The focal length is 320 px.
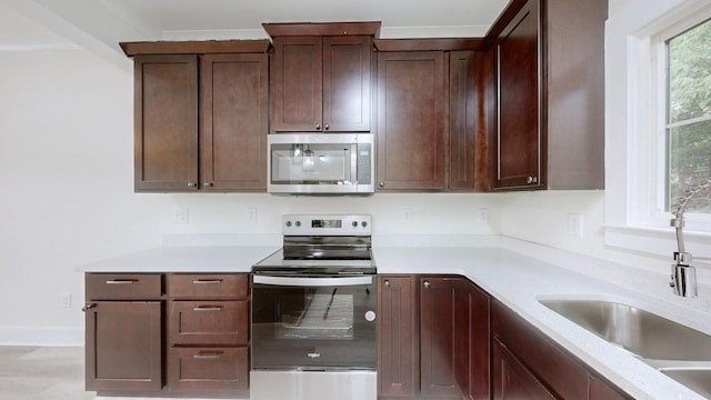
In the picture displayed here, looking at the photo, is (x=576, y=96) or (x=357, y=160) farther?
(x=357, y=160)

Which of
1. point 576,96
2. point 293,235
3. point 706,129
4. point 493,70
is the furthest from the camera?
point 293,235

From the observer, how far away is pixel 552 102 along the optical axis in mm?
1443

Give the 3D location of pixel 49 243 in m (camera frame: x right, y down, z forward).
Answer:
(-2.55, 0.37, 2.71)

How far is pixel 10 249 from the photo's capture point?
107 inches

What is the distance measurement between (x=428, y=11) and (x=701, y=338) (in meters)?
2.24

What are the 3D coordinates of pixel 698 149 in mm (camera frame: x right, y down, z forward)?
(1262, -186, 1195)

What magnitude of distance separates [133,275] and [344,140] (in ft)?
4.82

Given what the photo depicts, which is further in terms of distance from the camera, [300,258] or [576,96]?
[300,258]

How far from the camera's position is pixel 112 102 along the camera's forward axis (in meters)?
2.64

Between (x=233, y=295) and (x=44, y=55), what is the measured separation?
8.81 ft

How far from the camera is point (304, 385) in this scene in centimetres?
181

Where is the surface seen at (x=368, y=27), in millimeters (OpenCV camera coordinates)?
(82, -1103, 2072)

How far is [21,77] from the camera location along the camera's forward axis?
8.84ft

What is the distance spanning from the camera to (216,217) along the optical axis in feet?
8.41

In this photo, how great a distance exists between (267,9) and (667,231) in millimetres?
2495

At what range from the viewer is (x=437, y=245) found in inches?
98.4

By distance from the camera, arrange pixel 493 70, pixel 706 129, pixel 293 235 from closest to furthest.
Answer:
pixel 706 129 → pixel 493 70 → pixel 293 235

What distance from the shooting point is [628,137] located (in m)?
1.37

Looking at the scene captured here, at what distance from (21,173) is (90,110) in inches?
31.5

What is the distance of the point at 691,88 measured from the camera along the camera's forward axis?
1237 mm

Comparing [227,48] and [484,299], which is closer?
[484,299]

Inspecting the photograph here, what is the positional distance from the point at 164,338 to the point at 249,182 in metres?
1.04
